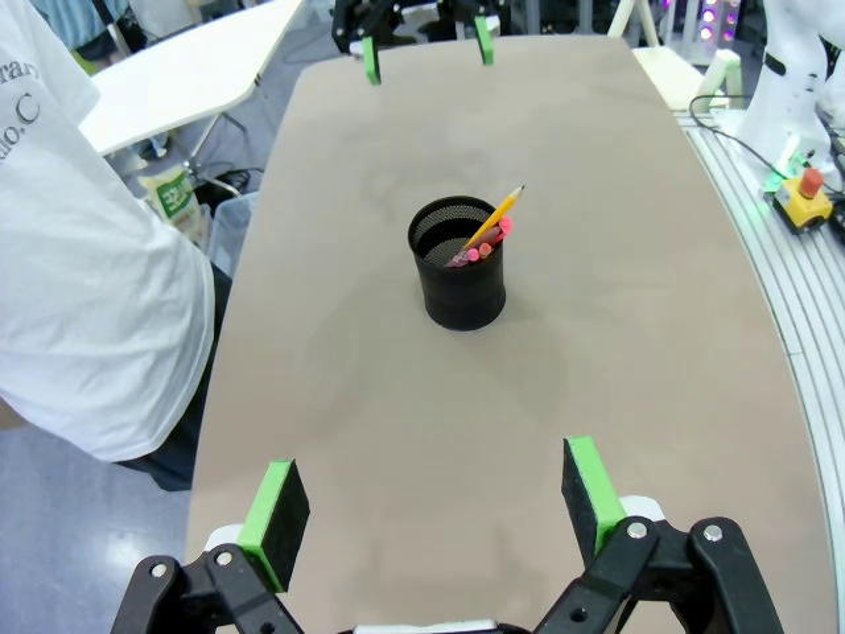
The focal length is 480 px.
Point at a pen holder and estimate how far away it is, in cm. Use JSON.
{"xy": [465, 297], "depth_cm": 41.8}
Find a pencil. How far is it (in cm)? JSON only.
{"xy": [499, 214], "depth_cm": 35.3}
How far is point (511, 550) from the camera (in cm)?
35.4
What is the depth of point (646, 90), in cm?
62.2
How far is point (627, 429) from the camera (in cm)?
38.6
